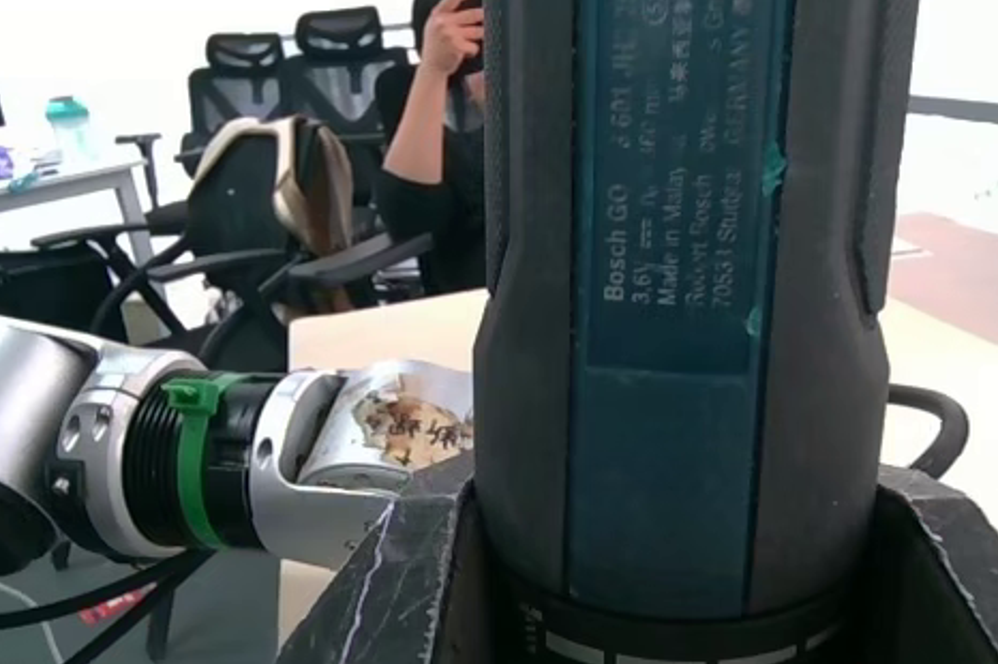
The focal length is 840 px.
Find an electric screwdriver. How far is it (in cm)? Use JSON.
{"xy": [701, 33], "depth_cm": 6.0}
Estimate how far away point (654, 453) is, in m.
0.07
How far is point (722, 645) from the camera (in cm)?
7.1
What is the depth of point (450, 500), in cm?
7.7
